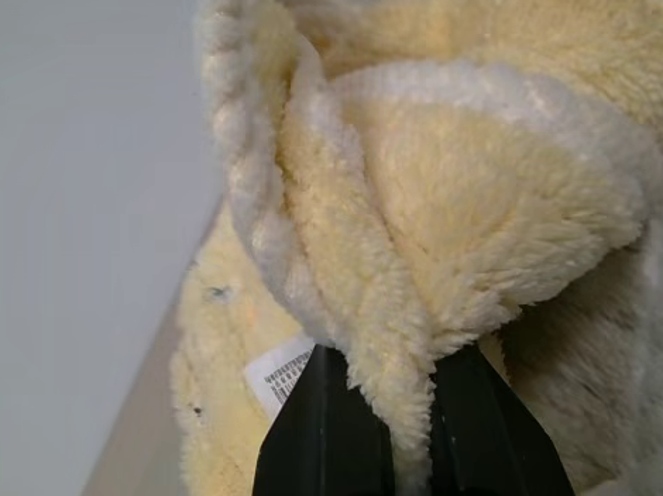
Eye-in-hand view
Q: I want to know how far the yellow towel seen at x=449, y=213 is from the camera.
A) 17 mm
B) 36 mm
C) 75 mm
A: C) 75 mm
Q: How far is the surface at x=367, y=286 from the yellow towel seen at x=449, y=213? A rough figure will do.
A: 16 mm.
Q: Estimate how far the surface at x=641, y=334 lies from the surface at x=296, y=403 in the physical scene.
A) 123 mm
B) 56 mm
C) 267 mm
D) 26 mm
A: B) 56 mm
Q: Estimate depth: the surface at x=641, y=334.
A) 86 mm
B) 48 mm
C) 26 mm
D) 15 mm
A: A) 86 mm
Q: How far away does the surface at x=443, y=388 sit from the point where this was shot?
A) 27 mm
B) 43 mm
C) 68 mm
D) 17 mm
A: C) 68 mm
